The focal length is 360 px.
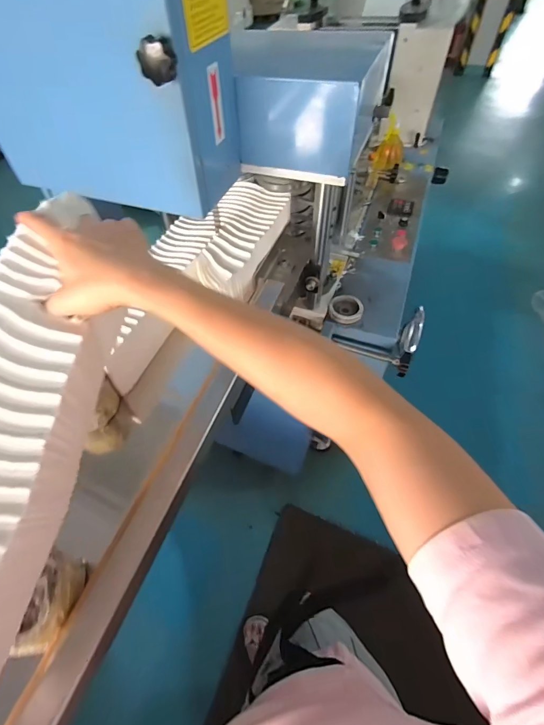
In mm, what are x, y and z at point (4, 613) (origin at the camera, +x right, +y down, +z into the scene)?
(-180, 165, 245)

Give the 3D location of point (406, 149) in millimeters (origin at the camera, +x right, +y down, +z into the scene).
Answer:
(510, -830, 1345)

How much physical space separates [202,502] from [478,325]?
4.222ft

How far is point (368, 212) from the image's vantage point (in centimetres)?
109.8

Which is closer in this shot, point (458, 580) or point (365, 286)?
point (458, 580)

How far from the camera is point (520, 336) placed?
147.8 cm

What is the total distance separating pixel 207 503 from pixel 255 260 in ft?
3.356

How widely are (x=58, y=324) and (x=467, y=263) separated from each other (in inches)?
64.67

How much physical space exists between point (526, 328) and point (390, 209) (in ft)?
2.666

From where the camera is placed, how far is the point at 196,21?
1.232ft

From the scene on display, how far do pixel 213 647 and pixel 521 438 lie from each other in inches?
48.75

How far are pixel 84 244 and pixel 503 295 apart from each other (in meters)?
1.640

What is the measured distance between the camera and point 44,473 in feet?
0.805

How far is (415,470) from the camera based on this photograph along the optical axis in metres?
0.240

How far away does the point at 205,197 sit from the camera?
0.523 meters

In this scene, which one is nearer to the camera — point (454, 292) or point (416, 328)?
point (416, 328)

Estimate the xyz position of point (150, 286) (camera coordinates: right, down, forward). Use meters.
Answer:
(-0.087, -0.055, 0.244)

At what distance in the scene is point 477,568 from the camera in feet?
0.641

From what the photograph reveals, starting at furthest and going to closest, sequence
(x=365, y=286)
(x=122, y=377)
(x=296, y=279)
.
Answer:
1. (x=365, y=286)
2. (x=296, y=279)
3. (x=122, y=377)

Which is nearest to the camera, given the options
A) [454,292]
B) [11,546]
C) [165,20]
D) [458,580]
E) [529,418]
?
[458,580]

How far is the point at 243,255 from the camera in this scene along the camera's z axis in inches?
23.87

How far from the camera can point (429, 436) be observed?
0.252 meters

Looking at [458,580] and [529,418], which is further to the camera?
[529,418]
